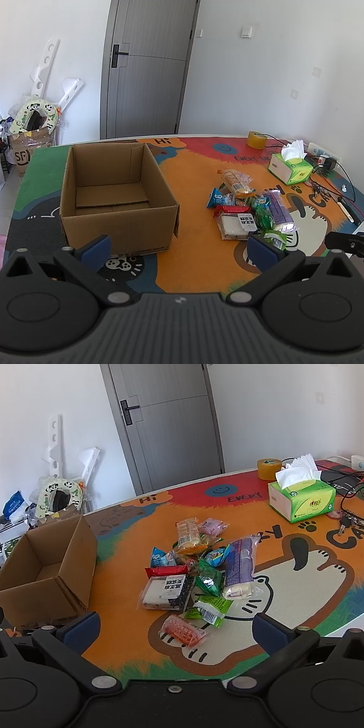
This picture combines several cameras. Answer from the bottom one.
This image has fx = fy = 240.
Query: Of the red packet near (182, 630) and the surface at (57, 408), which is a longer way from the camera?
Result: the surface at (57, 408)
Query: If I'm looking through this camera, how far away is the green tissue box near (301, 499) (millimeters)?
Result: approx. 429 mm
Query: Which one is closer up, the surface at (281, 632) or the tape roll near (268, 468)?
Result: the surface at (281, 632)
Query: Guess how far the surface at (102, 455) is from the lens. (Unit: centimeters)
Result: approx. 186.9 cm
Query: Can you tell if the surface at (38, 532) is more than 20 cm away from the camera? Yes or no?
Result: yes
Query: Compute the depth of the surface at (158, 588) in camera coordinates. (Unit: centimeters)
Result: approx. 34.8 cm
